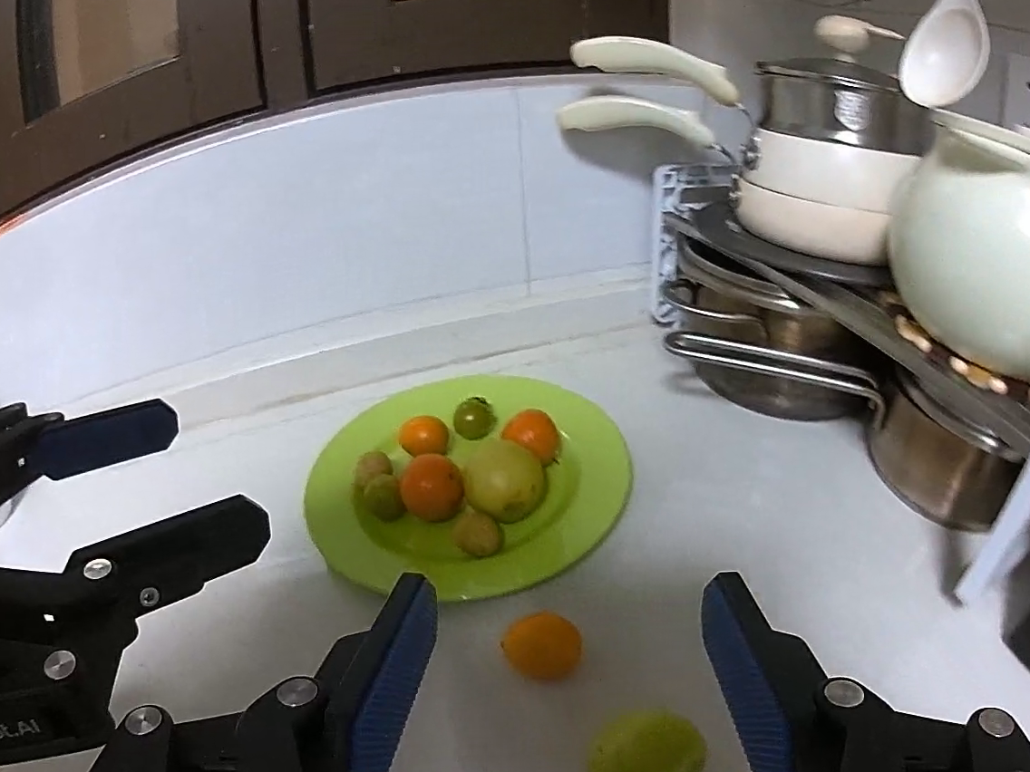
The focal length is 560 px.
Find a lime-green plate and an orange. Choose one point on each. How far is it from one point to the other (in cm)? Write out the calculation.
Lime-green plate: pixel (588, 486), depth ≈ 36.0 cm
Orange: pixel (432, 489), depth ≈ 33.0 cm
Offset across the image ≈ 9.5 cm
Depth offset = 36.0 − 33.0 = 3.0 cm
Total distance = √(offset across the image² + depth offset²) = √(9.5² + 3.0²) = 10.0 cm
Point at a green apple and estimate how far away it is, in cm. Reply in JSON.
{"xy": [649, 755], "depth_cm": 18.7}
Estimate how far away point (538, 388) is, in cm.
44.3
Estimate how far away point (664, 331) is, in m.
0.561
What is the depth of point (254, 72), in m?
0.364
